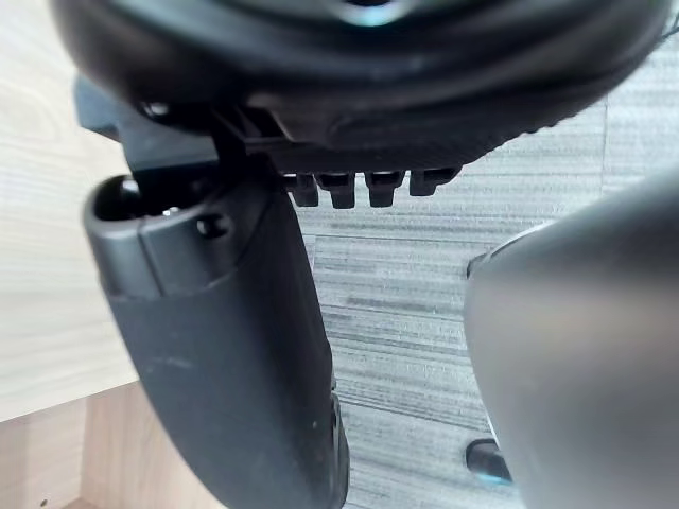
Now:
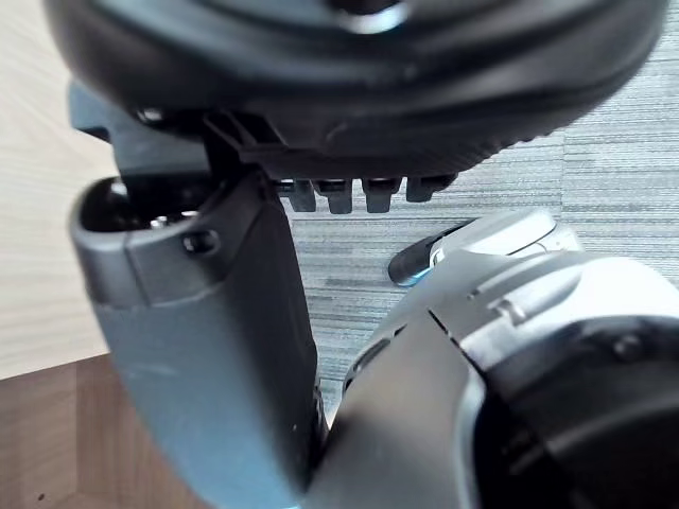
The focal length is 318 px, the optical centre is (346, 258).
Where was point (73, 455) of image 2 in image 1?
[79, 461]
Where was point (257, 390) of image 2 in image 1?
on the gripper
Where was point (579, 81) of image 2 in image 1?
on the gripper
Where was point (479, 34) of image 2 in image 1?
on the gripper
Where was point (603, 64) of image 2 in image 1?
on the gripper
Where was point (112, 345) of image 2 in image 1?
on the gripper
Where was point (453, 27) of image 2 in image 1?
on the gripper
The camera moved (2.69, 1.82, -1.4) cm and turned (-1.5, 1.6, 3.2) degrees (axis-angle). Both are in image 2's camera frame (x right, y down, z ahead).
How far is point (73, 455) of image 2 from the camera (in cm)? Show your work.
Match in image 1: (79, 461)
Lens distortion: small
Corrected for the turn = (79, 461) rotated by (1.5, -1.6, -3.2) degrees = (80, 469)
Parallax in y = 469 − 455 = 14 px
Pixels from centre = 469 − 258 = 211 px
Depth = (focal length × move down − pixels from centre × move ahead) / parallax = (318 × 1.82 − 211 × (-1.4)) / 14 = (578.76 − (-295.4)) / 14 = 874.16 / 14 = 62.4 cm
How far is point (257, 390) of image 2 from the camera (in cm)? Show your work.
Match in image 1: it moves with the camera, so can't triangulate
Depth ≈ 6.3 cm
